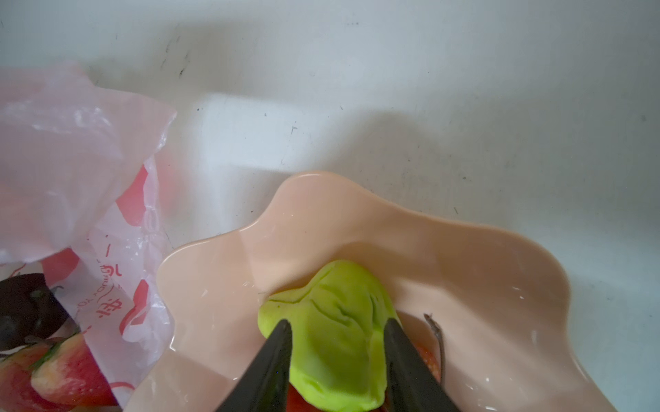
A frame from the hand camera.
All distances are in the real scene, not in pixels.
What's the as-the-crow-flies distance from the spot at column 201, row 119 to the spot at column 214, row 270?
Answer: About 13.1 cm.
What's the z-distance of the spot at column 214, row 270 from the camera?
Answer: About 14.5 cm.
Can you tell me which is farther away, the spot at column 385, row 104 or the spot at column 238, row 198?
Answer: The spot at column 238, row 198.
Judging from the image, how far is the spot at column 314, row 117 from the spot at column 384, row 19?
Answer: About 8.2 cm.
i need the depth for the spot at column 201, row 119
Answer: About 20.4 cm.
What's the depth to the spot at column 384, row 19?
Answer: About 16.7 cm.
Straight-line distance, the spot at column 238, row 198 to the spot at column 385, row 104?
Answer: About 13.6 cm.
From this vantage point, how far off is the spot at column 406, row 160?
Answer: About 16.1 cm.
